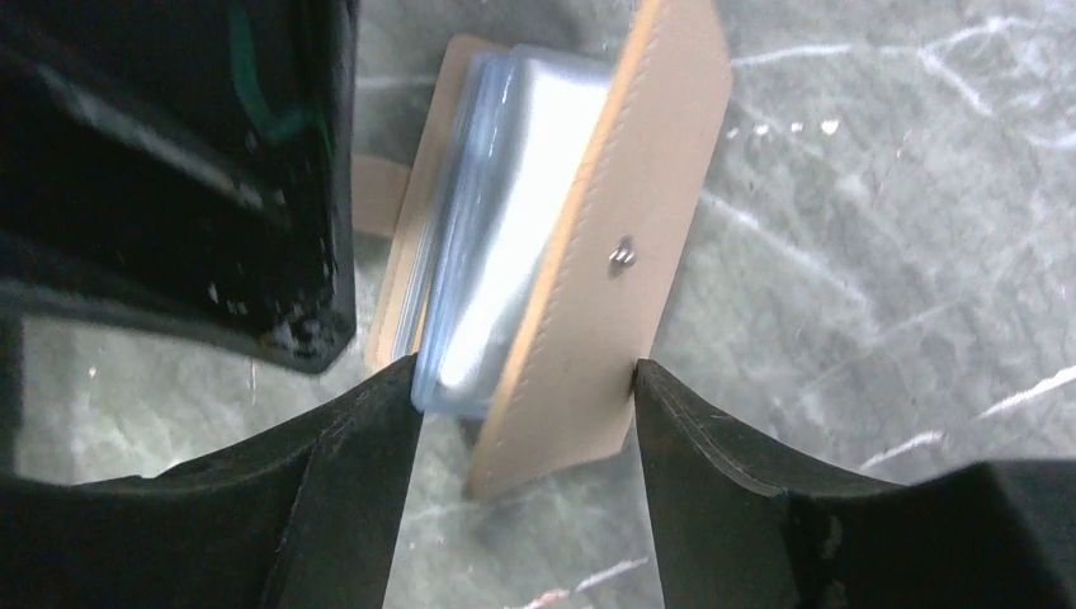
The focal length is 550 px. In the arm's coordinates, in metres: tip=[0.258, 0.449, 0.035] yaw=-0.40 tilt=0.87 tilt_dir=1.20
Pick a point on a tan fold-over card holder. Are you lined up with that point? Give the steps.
Tan fold-over card holder: at (558, 421)
Going straight down, the gripper lands at: (526, 371)
Error right in the picture ≈ 0.009 m
Error up in the picture ≈ -0.008 m
Picture right, in the arm's axes = (cos(yaw), sin(yaw)) = (cos(-0.40), sin(-0.40)) = (0.921, -0.389)
Picture up, in the arm's axes = (-sin(yaw), cos(yaw)) = (0.389, 0.921)
Move = error right * picture right + error up * picture up = 0.009 * (0.921, -0.389) + (-0.008) * (0.389, 0.921) = (0.005, -0.011) m
New position = tip + move = (0.258, 0.449) + (0.005, -0.011) = (0.263, 0.438) m
Length of the move = sqrt(0.005^2 + (-0.011)^2) = 0.012 m
Lined up (within 0.02 m)? 0.012 < 0.02, so yes
